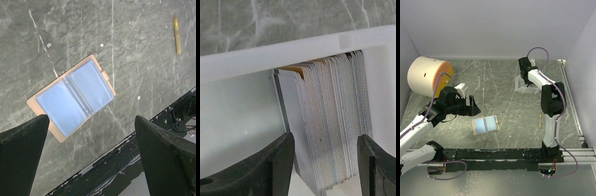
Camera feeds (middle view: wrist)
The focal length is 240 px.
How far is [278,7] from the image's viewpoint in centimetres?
18.7

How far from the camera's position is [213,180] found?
0.083 metres

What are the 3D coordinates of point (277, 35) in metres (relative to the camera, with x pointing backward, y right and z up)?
(-0.189, -0.015, 0.048)

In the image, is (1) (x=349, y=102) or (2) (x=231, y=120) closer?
(1) (x=349, y=102)

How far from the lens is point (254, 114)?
0.629 ft

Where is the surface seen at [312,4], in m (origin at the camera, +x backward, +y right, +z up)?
(-0.194, 0.012, 0.075)

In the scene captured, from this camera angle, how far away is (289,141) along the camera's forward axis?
5.62 inches

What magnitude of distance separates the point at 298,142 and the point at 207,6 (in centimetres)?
11.1

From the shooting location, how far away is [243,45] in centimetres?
18.3

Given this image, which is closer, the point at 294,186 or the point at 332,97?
the point at 332,97

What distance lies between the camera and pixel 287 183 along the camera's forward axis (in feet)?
0.435

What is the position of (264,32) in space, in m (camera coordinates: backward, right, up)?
(-0.186, -0.024, 0.049)

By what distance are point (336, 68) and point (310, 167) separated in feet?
0.228

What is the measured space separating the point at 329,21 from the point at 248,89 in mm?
86

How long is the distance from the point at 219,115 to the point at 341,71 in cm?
9.6

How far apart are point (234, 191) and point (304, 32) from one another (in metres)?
0.152

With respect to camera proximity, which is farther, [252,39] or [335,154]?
[252,39]

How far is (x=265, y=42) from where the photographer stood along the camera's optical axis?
0.188 m

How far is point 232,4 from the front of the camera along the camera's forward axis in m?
0.177

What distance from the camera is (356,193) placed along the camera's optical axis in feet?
0.531

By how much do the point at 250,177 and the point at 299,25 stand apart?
14.0 cm
